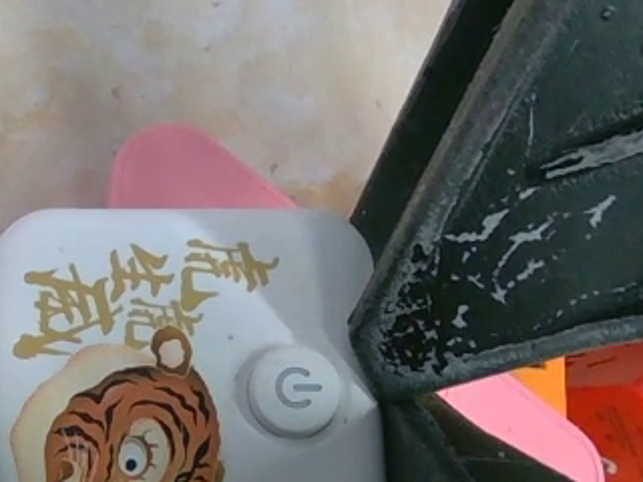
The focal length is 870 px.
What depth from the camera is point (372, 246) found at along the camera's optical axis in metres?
0.15

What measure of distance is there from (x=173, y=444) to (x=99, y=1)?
15.6cm

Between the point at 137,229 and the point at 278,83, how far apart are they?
14.9cm

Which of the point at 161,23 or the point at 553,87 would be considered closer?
the point at 553,87

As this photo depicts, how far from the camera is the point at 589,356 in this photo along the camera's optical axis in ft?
0.86

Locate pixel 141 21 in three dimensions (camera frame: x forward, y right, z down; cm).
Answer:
(23.9, -5.1, -6.1)

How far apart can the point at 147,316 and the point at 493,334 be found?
0.150 ft

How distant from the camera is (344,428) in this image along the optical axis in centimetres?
11.9

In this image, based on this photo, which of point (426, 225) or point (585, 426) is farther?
point (585, 426)

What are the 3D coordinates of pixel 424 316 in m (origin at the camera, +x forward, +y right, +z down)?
(0.114, 0.013, 0.010)

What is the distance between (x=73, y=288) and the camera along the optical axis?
0.12 meters

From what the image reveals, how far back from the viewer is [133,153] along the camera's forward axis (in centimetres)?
19.5

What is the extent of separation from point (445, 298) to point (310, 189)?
0.15 meters

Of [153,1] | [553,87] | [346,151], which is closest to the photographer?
[553,87]

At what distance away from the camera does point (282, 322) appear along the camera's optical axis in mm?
121

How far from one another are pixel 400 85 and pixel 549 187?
191mm

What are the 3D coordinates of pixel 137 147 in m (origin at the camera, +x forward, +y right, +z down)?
(0.196, -0.043, -0.021)

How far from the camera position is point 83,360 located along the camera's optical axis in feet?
0.38

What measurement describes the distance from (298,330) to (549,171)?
1.53 inches

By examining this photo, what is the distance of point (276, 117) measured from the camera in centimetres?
26.0

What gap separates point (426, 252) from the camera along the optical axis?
111 mm

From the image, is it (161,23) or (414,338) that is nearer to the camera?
(414,338)

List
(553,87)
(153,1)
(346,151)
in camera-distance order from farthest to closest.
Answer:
(346,151), (153,1), (553,87)
